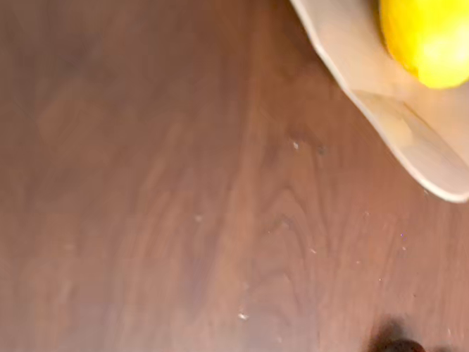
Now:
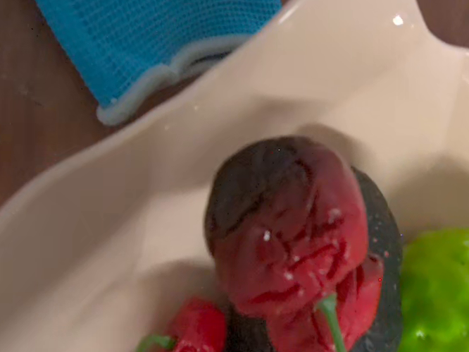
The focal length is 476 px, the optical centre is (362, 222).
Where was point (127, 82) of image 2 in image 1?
out of view
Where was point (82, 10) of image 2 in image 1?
out of view
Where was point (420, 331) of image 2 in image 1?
out of view
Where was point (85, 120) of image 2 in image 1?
out of view
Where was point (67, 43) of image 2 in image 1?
out of view
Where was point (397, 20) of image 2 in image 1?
out of view
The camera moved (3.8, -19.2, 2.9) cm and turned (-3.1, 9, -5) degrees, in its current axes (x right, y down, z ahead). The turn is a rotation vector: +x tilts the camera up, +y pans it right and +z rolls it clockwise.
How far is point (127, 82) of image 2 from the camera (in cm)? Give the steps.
Match in image 1: out of view, so can't triangulate
Estimated depth ≈ 13.6 cm
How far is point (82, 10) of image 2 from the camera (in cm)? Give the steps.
Match in image 1: out of view, so can't triangulate
Estimated depth ≈ 12.7 cm
